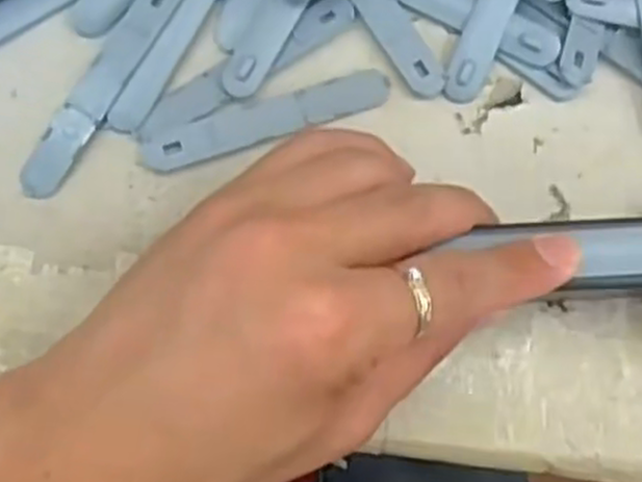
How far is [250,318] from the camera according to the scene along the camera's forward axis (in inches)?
8.08

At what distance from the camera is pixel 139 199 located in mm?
292

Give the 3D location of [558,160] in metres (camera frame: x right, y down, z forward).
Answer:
(0.092, -0.032, 0.302)

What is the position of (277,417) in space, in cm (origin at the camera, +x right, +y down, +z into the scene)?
(-1.1, 4.5, 21.1)

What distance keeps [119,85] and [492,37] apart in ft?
0.471

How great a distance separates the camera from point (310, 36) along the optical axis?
0.299 meters

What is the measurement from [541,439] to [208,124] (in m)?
0.166

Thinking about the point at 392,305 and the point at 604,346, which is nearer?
the point at 392,305

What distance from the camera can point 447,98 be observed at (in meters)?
0.302

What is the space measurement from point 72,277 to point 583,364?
18.8 cm

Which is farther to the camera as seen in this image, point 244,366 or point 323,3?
point 323,3

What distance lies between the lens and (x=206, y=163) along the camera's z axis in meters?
0.292

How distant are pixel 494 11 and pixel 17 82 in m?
0.185

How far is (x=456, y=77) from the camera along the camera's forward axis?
299 millimetres

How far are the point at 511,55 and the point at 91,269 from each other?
177 mm

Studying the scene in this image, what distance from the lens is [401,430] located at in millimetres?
285

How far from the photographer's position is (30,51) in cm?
29.8

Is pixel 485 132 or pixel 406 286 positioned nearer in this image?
pixel 406 286

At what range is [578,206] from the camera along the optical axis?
11.77 inches

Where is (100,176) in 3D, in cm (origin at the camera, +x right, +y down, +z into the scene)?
(-8.1, -2.5, 29.1)

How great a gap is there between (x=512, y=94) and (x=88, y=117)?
0.162 m
